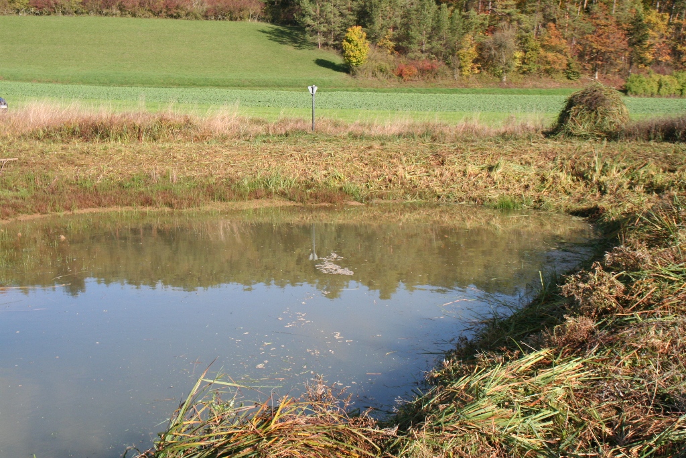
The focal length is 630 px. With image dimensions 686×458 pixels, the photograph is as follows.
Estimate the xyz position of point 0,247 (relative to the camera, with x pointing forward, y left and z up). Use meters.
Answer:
(9.42, 5.11, -0.28)

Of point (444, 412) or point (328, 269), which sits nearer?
point (444, 412)

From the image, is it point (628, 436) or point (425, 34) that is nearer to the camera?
point (628, 436)

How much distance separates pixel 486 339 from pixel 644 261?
1688mm

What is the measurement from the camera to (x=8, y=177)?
1290cm

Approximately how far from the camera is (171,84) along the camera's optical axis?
50.1 m

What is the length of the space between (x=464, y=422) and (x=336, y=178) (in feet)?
33.8

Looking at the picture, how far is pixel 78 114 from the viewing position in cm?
1764

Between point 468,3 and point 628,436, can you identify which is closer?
point 628,436

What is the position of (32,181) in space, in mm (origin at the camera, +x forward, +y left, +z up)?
(12859, 6318, 968)

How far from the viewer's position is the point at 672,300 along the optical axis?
5297 mm

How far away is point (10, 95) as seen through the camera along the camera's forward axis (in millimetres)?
36594

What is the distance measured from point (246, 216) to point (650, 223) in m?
7.00

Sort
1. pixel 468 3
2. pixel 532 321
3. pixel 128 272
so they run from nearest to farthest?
pixel 532 321 → pixel 128 272 → pixel 468 3

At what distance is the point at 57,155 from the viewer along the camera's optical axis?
47.3ft

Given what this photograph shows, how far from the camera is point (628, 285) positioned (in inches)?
225

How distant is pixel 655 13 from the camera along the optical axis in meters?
59.6

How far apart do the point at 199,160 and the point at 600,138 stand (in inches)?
404

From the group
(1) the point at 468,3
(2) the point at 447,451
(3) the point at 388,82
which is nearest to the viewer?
(2) the point at 447,451

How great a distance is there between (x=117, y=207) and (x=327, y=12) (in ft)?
179

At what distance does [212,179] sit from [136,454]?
9.75m

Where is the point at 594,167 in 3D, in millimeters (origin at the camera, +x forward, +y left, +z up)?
(13391, -5330, 1306)

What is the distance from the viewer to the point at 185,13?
74875 millimetres
